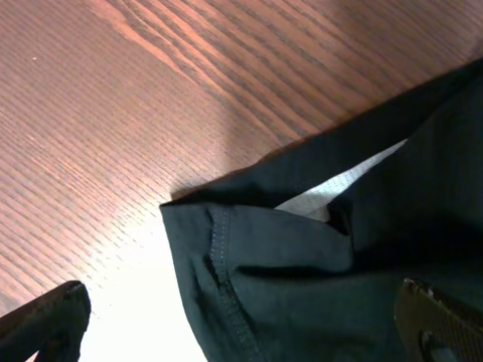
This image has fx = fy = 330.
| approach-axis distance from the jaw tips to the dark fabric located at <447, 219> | 105 millimetres |
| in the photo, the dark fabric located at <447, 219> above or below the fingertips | above |
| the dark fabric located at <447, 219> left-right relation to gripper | right |
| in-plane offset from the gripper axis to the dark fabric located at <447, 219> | right: 130 millimetres; down: 40 millimetres |
